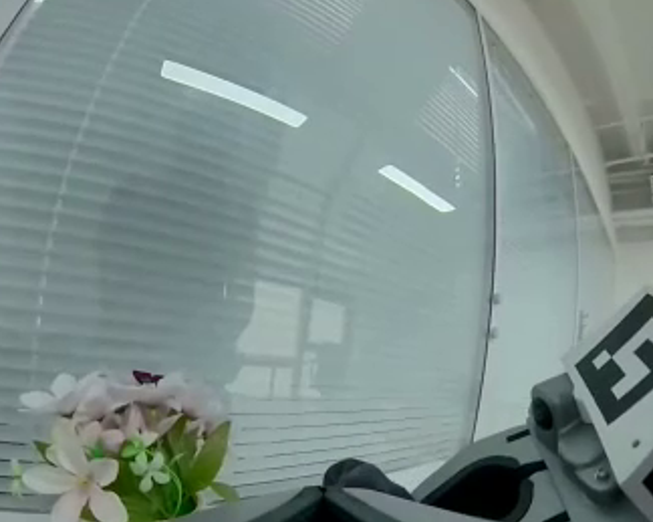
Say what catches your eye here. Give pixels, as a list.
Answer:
- cloth (361, 476)

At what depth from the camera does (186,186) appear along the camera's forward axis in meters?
0.384

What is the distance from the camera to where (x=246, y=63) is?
45.6 centimetres

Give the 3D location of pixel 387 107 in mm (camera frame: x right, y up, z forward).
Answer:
(125, 321, 625)

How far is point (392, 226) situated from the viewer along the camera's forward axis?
1.919ft

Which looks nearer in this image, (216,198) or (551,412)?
(551,412)

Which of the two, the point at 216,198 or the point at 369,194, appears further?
the point at 369,194

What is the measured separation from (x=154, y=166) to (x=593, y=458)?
0.478 metres

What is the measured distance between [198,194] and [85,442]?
31.9 cm

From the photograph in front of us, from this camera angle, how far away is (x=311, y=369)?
449 millimetres

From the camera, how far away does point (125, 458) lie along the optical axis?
158mm

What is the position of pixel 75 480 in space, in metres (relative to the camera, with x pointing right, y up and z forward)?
(-0.162, -0.129, 0.124)

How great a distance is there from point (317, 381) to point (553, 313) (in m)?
1.158

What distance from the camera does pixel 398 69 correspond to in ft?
2.187

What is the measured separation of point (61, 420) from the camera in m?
0.150

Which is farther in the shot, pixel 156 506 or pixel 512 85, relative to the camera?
pixel 512 85

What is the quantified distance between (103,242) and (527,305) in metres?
1.127

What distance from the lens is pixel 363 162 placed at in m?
0.565
